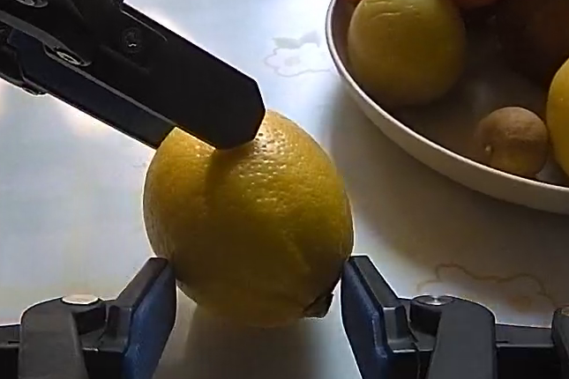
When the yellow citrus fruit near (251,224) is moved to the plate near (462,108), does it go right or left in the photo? right
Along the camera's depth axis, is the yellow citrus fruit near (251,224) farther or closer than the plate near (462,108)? closer
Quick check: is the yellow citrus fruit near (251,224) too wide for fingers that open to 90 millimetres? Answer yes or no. No
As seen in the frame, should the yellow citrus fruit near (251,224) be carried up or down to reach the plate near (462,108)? up
